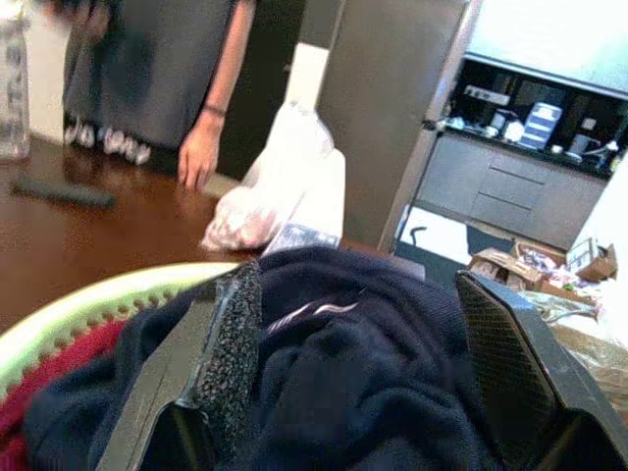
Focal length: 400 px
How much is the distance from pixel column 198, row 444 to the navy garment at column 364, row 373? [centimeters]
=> ~7.9 centimeters.
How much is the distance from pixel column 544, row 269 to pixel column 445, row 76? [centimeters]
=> ~90.2 centimeters.
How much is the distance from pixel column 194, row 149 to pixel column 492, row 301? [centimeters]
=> ~77.0 centimeters.
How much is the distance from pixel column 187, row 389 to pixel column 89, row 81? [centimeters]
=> ~83.1 centimeters.
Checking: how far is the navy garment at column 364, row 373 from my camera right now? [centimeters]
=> ~13.7 centimeters.
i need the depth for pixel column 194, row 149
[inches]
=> ~30.9 inches.
